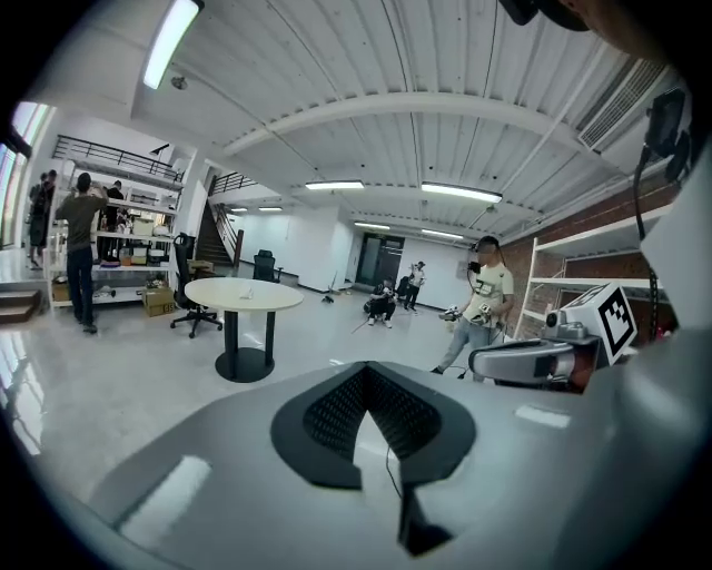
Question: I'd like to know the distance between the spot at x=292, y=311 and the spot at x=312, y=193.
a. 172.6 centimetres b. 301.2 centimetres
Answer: b

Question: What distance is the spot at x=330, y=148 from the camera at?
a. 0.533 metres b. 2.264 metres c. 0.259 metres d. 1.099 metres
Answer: b

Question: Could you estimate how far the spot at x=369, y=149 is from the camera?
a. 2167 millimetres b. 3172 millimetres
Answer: a

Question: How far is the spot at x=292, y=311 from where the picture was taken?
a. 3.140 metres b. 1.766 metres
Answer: a

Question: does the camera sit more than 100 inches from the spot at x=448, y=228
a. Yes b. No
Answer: a

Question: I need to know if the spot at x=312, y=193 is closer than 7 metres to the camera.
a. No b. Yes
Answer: b

